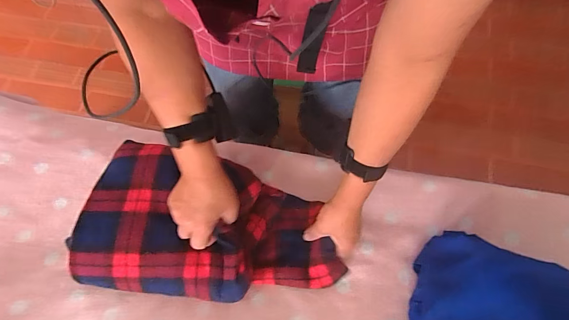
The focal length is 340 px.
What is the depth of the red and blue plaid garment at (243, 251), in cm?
53.4
